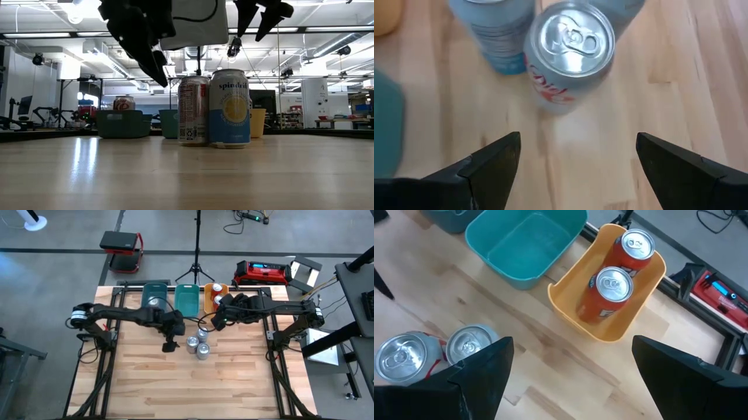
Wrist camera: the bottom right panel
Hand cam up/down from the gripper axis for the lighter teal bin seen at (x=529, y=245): up
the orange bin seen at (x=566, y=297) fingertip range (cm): 28.1
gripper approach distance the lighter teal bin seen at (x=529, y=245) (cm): 33.6
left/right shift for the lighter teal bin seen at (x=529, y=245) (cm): 7.5 to the left
